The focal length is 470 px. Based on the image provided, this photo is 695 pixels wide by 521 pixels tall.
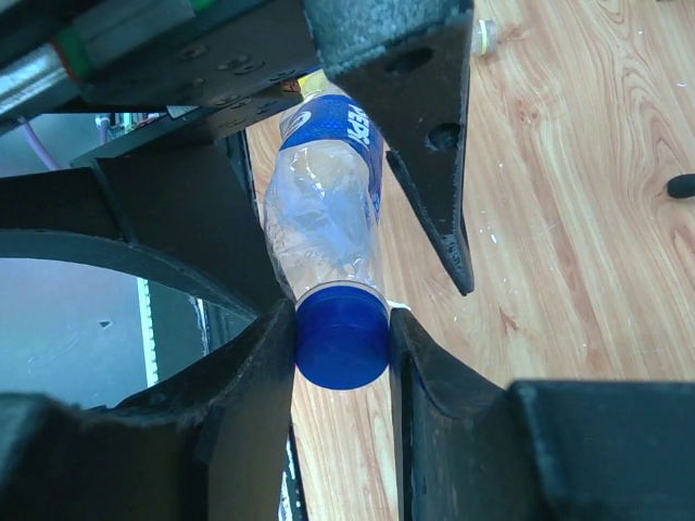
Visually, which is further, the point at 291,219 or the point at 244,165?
the point at 244,165

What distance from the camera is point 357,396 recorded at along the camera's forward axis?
40.7cm

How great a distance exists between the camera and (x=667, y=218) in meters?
0.384

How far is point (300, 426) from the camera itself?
411 mm

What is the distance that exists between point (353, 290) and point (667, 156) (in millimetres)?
388

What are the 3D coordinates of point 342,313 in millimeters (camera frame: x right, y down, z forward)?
(-1, 15, 136)

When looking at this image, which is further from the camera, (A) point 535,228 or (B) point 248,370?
(A) point 535,228

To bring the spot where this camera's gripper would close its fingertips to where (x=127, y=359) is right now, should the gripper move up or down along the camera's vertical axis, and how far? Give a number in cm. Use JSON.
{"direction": "down", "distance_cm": 7.9}

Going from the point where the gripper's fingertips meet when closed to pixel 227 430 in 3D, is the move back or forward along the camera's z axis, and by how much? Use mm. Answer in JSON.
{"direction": "back", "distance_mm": 73}

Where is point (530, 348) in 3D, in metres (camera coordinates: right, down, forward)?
(0.153, 0.074, 0.385)

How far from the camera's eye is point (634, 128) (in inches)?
16.01

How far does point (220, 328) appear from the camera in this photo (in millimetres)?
446

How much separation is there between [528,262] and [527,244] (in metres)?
0.016

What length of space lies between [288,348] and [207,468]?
0.215ft

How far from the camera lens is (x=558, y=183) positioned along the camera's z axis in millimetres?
410

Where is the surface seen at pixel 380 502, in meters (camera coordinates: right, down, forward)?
(0.028, 0.200, 0.383)

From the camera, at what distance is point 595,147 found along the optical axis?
1.347 feet

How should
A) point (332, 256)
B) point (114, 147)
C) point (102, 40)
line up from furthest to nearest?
point (332, 256), point (114, 147), point (102, 40)

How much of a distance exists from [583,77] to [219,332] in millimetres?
419

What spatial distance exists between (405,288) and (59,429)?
386mm

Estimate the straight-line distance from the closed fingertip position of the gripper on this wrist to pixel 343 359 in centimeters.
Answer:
1.7

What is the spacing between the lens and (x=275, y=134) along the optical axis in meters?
0.483

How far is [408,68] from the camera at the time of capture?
0.235 ft

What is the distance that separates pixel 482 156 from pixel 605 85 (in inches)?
5.16

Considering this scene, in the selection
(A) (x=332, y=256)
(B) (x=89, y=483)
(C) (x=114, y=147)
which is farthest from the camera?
(A) (x=332, y=256)

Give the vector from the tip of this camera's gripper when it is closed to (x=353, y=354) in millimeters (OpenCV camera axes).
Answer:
(3, 10, -13)

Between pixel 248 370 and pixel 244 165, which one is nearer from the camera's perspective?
pixel 248 370
